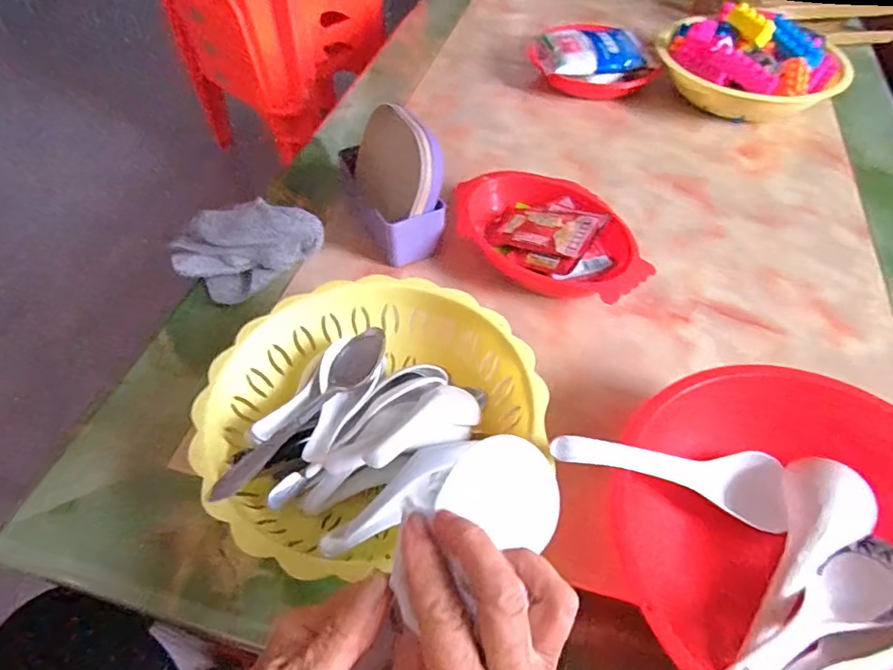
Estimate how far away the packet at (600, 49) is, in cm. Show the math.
Edge pixels: (538, 56), (646, 52)
Physical size parallel to the image plane ≈ 15.8 cm
Apparent size = √((646 − 538)² + (56 − 52)²) = 108 px
Focal length ≈ 560 px
Depth = focal length × physical size ÷ apparent size = 560 × 15.8 ÷ 108 = 81.9 cm
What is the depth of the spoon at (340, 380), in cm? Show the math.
Edge pixels: (384, 332), (227, 498)
Physical size parallel to the image plane ≈ 17.0 cm
Apparent size = √((384 − 227)² + (498 − 332)²) = 228 px
Depth = focal length × physical size ÷ apparent size = 560 × 17.0 ÷ 228 = 41.8 cm
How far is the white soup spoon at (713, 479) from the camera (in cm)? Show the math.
Edge pixels: (550, 442), (786, 523)
Physical size parallel to the image plane ≈ 17.4 cm
Apparent size = √((786 − 550)² + (523 − 442)²) = 250 px
Depth = focal length × physical size ÷ apparent size = 560 × 17.4 ÷ 250 = 39.0 cm
